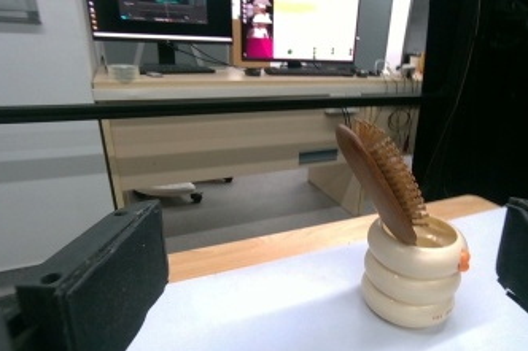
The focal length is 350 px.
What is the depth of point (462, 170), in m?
1.57
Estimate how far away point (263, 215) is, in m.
1.87
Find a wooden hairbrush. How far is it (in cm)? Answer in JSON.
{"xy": [369, 150], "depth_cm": 29.3}
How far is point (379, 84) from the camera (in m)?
1.61
